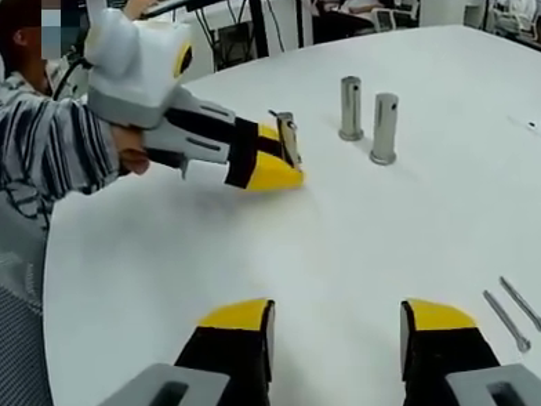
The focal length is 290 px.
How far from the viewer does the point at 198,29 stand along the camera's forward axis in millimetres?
1574

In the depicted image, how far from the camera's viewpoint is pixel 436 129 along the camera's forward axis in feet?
0.920

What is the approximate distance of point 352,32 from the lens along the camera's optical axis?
1.952m

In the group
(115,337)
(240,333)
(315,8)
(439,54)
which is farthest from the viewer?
(315,8)

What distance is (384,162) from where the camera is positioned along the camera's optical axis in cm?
25.1

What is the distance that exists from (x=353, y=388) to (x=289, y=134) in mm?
183

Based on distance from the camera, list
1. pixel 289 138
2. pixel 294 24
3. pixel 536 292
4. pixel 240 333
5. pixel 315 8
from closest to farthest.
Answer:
pixel 240 333
pixel 536 292
pixel 289 138
pixel 294 24
pixel 315 8

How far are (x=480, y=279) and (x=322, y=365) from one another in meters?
0.116

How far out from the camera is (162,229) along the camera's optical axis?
0.241 meters

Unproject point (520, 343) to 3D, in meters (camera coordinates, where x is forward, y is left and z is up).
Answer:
(0.112, -0.143, -0.092)

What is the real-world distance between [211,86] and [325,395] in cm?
47.1

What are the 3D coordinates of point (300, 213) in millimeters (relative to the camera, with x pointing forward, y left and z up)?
(229, -23, -8)

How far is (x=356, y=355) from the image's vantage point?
143mm

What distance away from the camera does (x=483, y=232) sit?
177 mm

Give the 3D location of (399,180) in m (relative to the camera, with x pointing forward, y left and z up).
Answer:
(0.235, -0.111, 0.019)

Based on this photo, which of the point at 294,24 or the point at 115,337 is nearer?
the point at 115,337

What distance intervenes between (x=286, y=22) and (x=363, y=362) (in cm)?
207.0

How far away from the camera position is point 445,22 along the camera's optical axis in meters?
2.318

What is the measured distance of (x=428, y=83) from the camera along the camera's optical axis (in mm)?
372

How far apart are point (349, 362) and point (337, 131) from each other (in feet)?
0.775

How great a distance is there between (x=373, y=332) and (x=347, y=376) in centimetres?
3.1

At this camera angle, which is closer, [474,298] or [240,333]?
[240,333]
